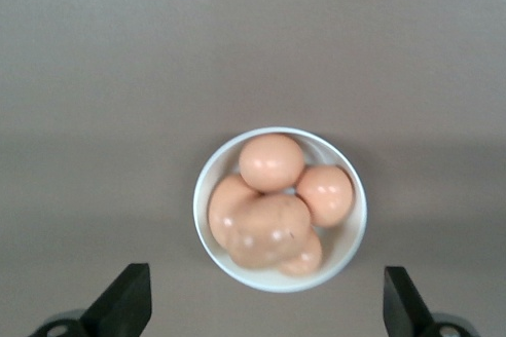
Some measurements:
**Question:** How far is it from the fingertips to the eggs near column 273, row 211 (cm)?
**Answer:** About 8.2 centimetres from the eggs near column 273, row 211.

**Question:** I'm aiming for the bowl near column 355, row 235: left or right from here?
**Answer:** Easy: right.

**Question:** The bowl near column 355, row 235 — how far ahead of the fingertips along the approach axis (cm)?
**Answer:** Around 11.3 centimetres to go.

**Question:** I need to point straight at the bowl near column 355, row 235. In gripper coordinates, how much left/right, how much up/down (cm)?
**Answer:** Move the gripper 5.3 centimetres to the right and 2.8 centimetres down.

